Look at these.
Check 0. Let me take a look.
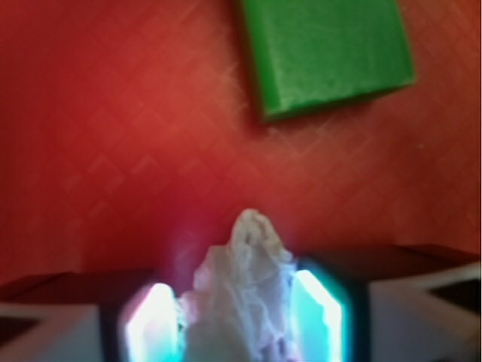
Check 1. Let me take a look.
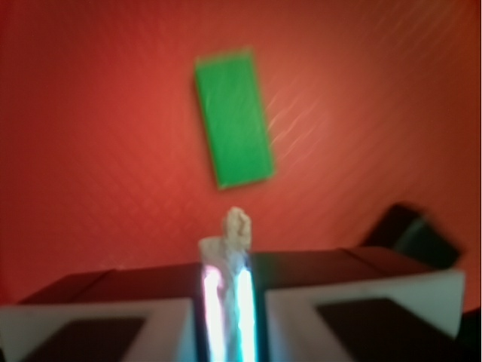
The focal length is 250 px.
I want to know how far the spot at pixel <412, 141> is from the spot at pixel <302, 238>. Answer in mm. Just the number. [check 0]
39
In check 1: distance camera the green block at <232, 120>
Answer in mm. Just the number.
127
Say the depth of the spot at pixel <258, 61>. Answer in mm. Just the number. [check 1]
138
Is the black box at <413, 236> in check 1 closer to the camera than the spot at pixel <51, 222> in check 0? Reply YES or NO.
NO
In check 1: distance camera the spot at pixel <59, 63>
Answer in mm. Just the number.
135
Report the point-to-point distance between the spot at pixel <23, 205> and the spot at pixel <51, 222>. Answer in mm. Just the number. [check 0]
10
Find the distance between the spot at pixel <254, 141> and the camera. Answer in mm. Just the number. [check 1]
128
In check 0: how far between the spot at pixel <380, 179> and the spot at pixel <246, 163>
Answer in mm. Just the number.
36
